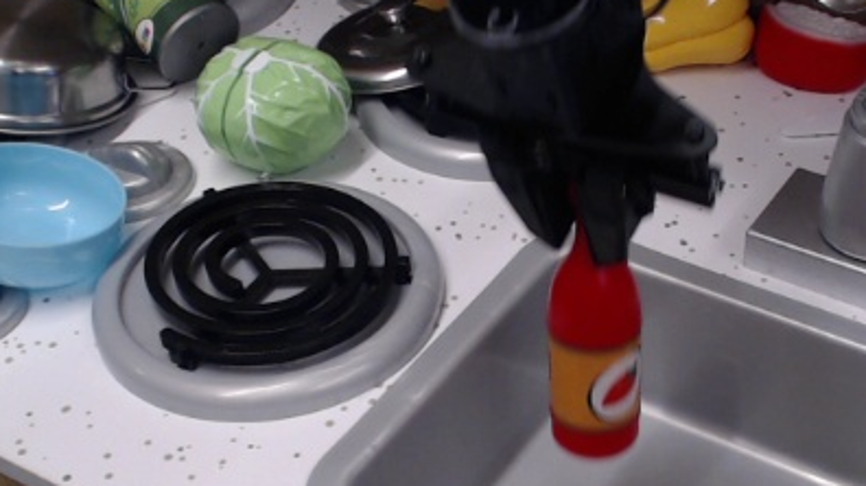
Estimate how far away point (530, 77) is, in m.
0.371
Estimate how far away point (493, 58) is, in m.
0.371
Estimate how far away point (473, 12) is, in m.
0.355
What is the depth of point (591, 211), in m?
0.414
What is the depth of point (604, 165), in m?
0.399
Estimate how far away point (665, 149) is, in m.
0.381
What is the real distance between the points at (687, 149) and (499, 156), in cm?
6.4
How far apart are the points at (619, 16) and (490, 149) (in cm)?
5.9
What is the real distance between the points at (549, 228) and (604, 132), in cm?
6.8
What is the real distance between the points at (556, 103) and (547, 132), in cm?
1.4
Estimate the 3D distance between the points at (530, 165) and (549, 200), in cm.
2.8
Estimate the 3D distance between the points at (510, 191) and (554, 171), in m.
0.019
